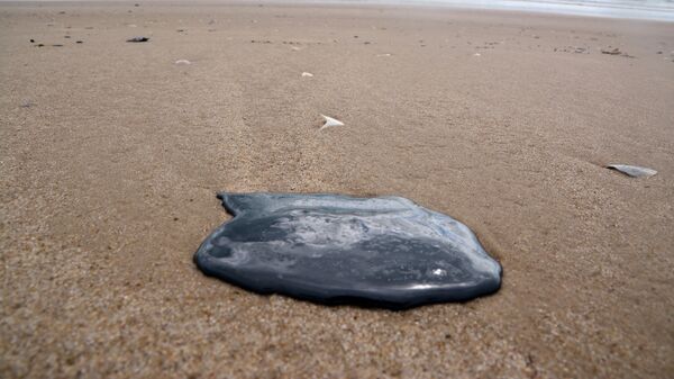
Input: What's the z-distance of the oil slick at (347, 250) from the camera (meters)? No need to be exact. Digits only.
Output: 0.26
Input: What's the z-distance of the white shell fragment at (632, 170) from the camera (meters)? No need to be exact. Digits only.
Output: 0.38
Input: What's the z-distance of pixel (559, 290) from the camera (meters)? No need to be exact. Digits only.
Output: 0.26
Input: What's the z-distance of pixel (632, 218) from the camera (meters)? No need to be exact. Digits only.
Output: 0.32
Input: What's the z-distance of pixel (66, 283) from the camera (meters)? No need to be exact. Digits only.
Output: 0.25
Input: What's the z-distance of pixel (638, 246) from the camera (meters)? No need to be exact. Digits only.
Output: 0.30
